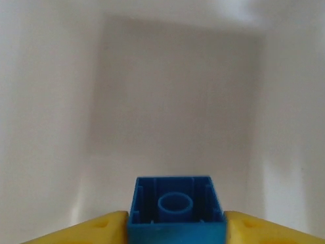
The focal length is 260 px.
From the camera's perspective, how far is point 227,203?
15.3cm

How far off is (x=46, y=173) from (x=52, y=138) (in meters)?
0.015

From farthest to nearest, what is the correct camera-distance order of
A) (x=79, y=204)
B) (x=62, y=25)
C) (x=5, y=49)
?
1. (x=79, y=204)
2. (x=62, y=25)
3. (x=5, y=49)

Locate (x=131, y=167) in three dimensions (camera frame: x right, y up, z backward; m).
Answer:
(-0.018, -0.028, -0.155)

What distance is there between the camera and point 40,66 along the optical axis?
97 millimetres

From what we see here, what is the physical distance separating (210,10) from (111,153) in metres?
0.098

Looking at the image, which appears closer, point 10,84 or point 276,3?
point 10,84

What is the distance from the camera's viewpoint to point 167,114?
157 mm

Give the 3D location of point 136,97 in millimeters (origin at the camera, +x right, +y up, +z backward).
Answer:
(-15, 15, -157)

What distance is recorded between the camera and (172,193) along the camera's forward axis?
9.6 centimetres

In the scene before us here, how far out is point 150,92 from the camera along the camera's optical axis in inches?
6.19

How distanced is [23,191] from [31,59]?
47 mm

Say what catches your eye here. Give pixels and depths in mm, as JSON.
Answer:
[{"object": "blue lego", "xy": [174, 211], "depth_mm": 97}]

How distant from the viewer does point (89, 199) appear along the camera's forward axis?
0.154 meters

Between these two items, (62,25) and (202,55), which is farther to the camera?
(202,55)

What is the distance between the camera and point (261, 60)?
0.155 meters

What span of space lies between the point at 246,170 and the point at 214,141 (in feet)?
0.085

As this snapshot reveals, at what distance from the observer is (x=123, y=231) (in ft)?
0.270
